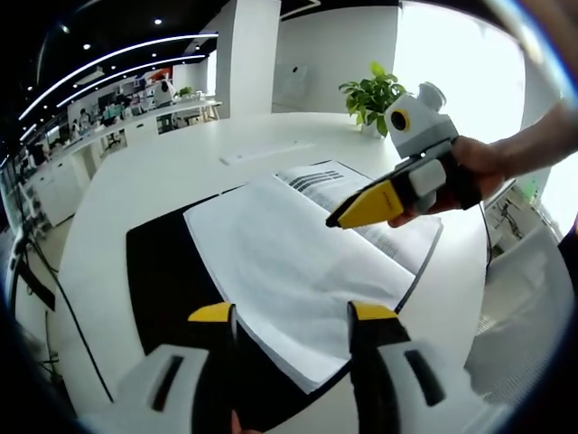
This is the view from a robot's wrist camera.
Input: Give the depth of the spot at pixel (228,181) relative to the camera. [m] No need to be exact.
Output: Approx. 0.36 m.
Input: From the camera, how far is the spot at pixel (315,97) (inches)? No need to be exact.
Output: Approx. 104 in.
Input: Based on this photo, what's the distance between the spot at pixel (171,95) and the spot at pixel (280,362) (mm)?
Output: Approx. 4750 mm.
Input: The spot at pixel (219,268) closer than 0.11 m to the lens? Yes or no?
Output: No.
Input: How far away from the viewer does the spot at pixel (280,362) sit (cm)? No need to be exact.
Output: Approx. 13 cm.
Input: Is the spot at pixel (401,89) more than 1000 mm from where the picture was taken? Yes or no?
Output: No.
